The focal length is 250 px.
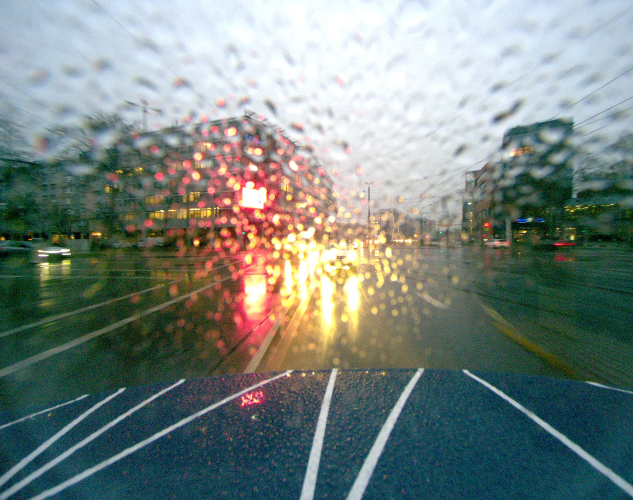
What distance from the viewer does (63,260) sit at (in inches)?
835

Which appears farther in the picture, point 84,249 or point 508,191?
point 508,191

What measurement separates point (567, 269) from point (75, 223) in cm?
8973

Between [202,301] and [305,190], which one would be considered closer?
[202,301]

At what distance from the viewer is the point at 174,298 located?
26.4 ft

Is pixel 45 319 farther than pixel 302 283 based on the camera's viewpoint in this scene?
No

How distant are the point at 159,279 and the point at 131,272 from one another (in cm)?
363

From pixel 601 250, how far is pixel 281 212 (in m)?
49.3

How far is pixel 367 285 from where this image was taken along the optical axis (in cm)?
869

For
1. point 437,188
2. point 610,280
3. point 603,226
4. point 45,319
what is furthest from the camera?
point 603,226

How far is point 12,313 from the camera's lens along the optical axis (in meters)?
7.17

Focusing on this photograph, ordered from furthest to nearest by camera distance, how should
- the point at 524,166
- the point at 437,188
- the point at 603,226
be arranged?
the point at 603,226 → the point at 524,166 → the point at 437,188

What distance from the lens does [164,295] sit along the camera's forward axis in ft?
27.7

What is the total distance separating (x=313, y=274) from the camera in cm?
1186

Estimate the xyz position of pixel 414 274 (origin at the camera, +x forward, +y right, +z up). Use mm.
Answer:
(11196, 4456, -1085)

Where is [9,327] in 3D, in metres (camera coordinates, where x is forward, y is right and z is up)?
(5.90, -6.39, -1.61)

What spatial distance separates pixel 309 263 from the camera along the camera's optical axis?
17.0 metres

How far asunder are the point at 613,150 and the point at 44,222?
114209 millimetres

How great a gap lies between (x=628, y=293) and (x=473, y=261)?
33.0ft

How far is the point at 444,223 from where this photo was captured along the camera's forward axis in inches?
2956

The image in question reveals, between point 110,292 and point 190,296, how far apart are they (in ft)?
10.6

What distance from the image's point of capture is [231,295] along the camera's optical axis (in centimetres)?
815

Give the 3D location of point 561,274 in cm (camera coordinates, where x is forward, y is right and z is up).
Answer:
(1014, 1048, -106)
